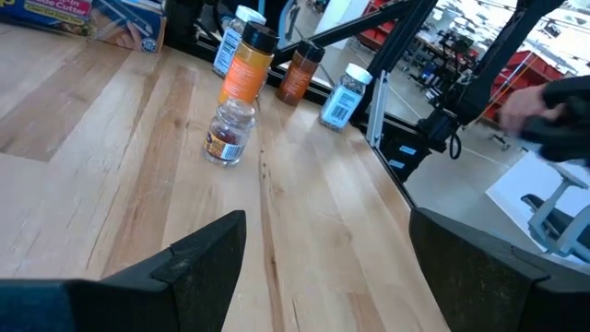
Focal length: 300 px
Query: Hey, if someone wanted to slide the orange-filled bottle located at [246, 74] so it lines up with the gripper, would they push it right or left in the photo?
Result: Right.
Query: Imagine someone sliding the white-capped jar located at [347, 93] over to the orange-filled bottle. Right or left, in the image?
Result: Left.
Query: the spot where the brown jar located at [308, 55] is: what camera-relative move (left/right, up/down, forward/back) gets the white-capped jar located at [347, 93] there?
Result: Left: 2.5 inches, up: 2.4 inches, back: 0.0 inches.
